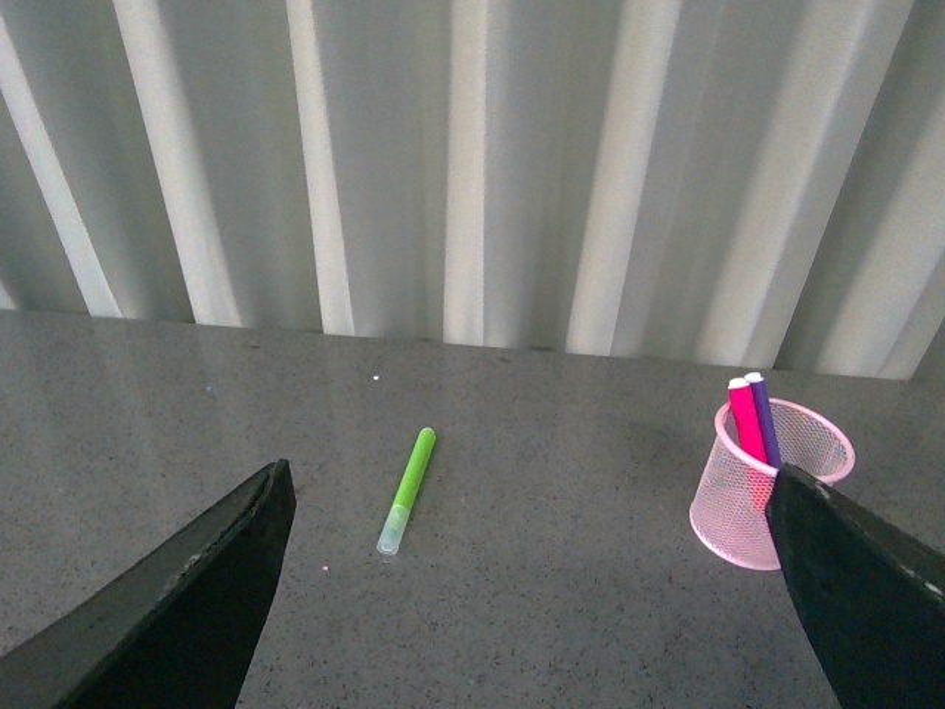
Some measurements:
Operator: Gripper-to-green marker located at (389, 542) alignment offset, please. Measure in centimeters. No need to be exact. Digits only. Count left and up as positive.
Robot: [+7, -26]
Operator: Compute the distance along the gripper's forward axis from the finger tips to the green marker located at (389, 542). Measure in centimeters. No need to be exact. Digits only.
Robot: 23
